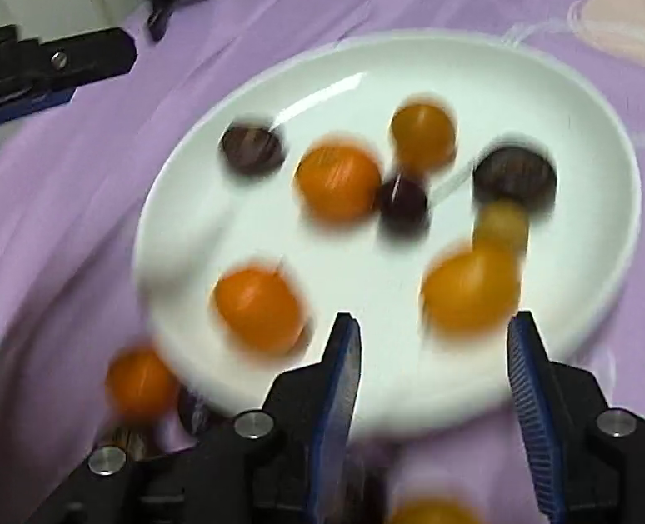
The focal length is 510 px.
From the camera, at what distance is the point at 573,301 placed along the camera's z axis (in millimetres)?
183

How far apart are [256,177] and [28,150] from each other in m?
0.295

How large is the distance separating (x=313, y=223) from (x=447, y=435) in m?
0.130

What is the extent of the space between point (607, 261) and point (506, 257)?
4.2cm

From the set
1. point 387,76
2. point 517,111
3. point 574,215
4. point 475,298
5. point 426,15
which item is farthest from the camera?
point 426,15

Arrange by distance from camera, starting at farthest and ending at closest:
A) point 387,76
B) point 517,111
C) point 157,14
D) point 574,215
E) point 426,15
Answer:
point 157,14, point 426,15, point 387,76, point 517,111, point 574,215

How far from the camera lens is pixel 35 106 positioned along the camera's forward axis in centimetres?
15.9

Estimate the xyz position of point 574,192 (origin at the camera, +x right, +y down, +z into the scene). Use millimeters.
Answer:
(122, -32, 226)

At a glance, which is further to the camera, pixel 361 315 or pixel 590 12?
pixel 590 12

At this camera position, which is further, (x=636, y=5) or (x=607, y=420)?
(x=636, y=5)

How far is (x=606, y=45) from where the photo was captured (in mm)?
306

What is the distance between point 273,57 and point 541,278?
30.2 centimetres

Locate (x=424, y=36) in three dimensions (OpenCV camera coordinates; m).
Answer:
(0.062, -0.145, 0.303)

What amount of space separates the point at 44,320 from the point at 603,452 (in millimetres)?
309

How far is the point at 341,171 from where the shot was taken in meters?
0.243

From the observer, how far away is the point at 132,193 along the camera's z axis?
0.339 metres

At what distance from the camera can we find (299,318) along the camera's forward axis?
0.215m

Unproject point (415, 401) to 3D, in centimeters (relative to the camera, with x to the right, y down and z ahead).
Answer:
(3.1, 4.9, 17.2)

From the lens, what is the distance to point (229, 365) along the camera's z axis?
217mm

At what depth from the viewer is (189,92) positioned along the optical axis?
399mm

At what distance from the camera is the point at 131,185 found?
0.344 meters

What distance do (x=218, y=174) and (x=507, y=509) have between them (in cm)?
23.9

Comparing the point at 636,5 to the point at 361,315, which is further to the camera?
the point at 636,5
